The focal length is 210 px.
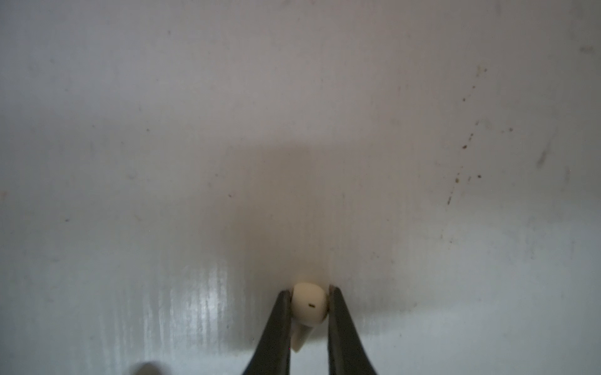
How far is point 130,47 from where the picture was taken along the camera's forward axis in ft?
0.260

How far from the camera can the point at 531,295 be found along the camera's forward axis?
11.4 centimetres

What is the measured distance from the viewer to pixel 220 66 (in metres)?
0.084

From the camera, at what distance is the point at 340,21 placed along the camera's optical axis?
0.296 ft

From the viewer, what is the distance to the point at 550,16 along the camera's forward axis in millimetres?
104

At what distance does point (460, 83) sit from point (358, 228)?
8.1 cm

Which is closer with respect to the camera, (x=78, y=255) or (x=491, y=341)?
(x=78, y=255)

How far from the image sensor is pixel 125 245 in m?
0.085

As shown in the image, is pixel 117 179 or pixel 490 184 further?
pixel 490 184

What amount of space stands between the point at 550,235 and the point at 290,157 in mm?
144

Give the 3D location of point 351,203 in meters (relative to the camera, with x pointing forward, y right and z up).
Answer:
(0.099, 0.021, -0.010)

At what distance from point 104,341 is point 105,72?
10.0 cm

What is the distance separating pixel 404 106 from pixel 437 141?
0.075ft

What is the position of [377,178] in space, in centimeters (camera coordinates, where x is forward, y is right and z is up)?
(9.9, 3.3, 0.1)

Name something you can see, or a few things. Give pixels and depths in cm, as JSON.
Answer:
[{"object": "white earbud", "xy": [309, 306], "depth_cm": 9.2}]

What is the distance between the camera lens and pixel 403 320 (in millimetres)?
107

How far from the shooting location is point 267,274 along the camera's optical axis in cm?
9.7
